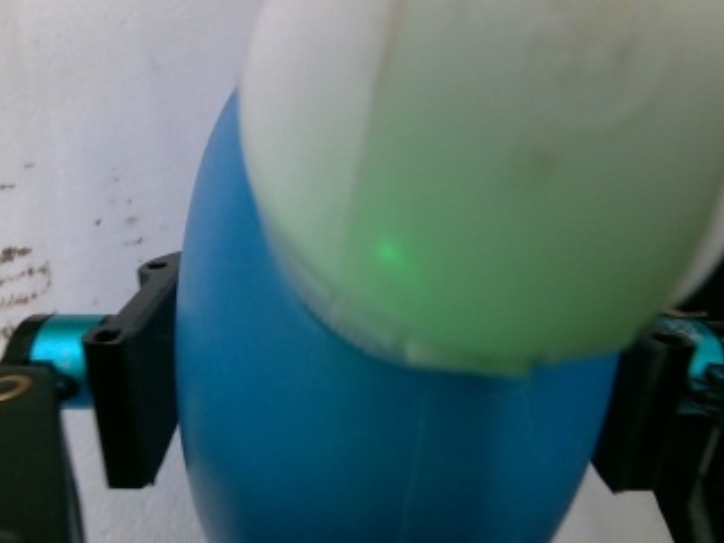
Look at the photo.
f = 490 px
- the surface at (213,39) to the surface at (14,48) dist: 100 millimetres
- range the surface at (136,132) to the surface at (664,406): 231 millimetres
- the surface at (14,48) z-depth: 231 millimetres
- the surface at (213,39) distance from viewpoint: 246 millimetres
